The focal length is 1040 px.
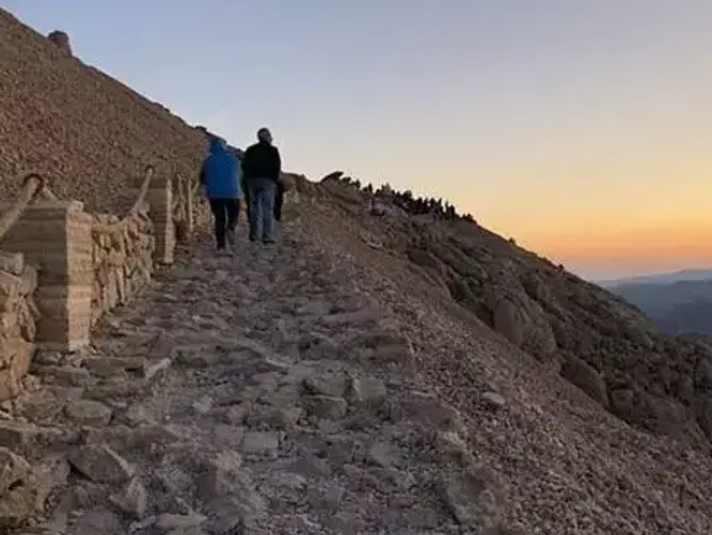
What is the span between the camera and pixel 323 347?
8322 millimetres

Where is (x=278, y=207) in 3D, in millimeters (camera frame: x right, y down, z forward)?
(-1148, -891, 15585)

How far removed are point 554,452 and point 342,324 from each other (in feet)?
7.89

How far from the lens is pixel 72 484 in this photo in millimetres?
5618

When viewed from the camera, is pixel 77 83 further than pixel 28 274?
Yes

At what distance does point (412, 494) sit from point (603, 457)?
11.0 ft

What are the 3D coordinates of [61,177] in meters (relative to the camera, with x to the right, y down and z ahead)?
(-3.90, -1.20, 14.04)

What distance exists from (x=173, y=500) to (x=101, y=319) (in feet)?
11.4

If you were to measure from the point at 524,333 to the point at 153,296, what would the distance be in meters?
8.74

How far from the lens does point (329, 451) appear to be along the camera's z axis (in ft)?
20.7

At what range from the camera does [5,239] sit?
24.2 ft

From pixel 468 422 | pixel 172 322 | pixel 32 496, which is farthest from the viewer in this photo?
pixel 172 322

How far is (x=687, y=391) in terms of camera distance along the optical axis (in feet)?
61.6

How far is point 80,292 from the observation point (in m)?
7.71

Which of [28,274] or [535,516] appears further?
[28,274]

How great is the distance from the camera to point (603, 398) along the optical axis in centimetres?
1704

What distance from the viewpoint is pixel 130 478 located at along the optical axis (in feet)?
18.7

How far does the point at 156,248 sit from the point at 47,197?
384 centimetres

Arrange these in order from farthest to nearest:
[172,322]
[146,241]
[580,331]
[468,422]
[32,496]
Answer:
[580,331]
[146,241]
[172,322]
[468,422]
[32,496]

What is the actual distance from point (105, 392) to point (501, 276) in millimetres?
14669

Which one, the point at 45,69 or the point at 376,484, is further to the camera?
the point at 45,69

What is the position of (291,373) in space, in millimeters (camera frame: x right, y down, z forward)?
(-467, 777, 7629)

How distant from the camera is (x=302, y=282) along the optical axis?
36.5ft
